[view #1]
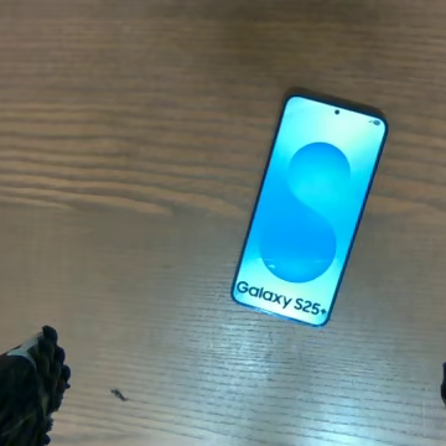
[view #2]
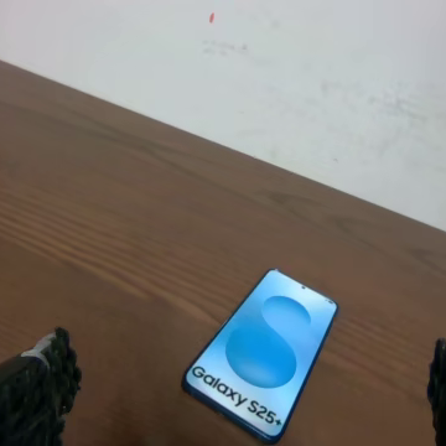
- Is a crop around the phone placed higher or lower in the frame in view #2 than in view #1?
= lower
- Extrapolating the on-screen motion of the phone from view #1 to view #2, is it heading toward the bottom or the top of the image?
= the bottom
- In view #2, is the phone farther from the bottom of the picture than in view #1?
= no
